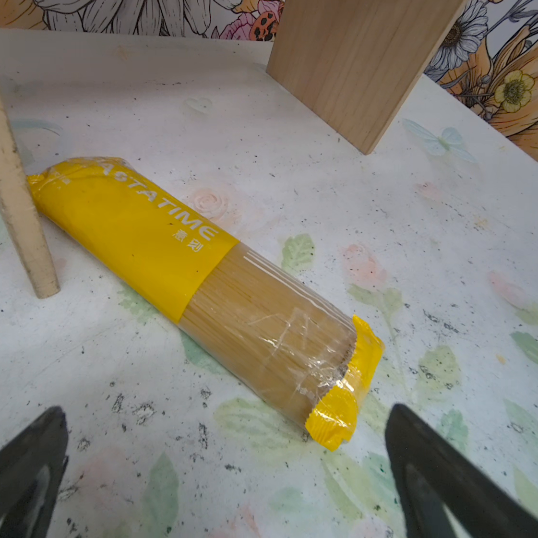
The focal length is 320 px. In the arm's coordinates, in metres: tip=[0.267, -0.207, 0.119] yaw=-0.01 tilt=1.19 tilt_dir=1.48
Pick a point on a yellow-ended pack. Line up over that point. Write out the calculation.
Yellow-ended pack: pixel (302, 353)
Where the gripper would land: (183, 482)
Error right in the image: about 0.063 m
Error up in the image: about 0.058 m
Image right, in the arm's axes = (cos(yaw), sin(yaw)) = (cos(-0.01), sin(-0.01)) = (1.000, -0.010)
Image up, in the arm's axes = (-sin(yaw), cos(yaw)) = (0.010, 1.000)
Move = error right * image right + error up * image up = 0.063 * (1.000, -0.010) + 0.058 * (0.010, 1.000) = (0.064, 0.057) m
Target = tip + move = (0.267, -0.207) + (0.064, 0.057) = (0.331, -0.150) m
Distance to move = sqrt(0.064^2 + 0.057^2) = 0.086 m
Lined up to begin with (within 0.02 m)? 0.086 >= 0.02, so no
